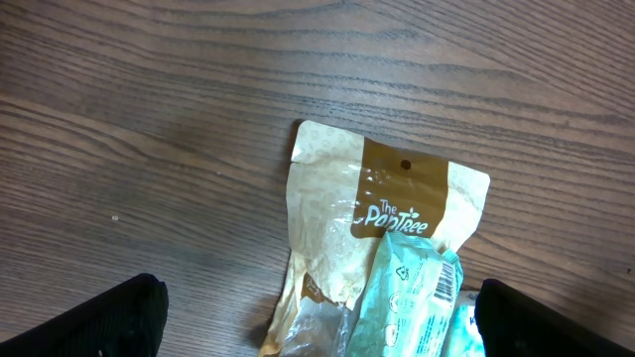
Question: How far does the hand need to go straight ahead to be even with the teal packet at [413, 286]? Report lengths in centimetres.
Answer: 8.0 cm

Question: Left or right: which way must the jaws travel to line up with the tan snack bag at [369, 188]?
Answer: Right

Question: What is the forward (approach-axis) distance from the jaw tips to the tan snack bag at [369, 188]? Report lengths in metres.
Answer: 0.107 m

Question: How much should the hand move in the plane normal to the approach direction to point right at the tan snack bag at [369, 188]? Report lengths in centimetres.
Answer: 3.2 cm to the right, then 2.1 cm down

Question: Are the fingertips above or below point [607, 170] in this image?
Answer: Below

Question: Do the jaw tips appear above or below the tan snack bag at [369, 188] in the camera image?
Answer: Below

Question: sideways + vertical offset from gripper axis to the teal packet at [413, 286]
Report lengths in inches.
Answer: 2.3 in to the right, then 3.0 in down

